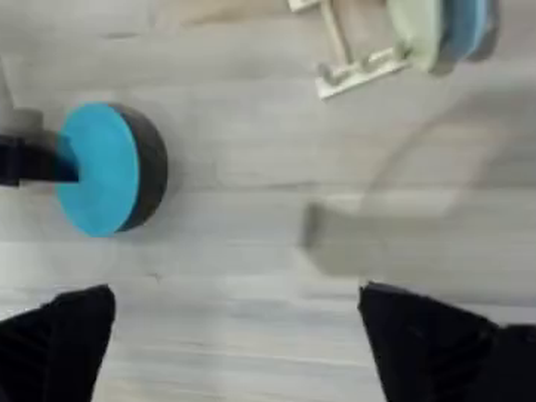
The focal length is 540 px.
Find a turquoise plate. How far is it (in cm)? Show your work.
Position in the image: (102, 168)
Edge pixels: (111, 104), (111, 235)
Size in pixels = 235 − 104 = 131 px
True size ≈ 11.0 cm
Depth = focal length × true size ÷ size in pixels = 540 × 11.0 ÷ 131 = 45.3 cm
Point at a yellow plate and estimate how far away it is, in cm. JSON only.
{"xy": [416, 27], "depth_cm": 33.8}
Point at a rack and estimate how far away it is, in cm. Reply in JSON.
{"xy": [364, 70], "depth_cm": 39.8}
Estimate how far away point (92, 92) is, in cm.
48.2
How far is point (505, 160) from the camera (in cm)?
39.3
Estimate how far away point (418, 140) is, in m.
0.409
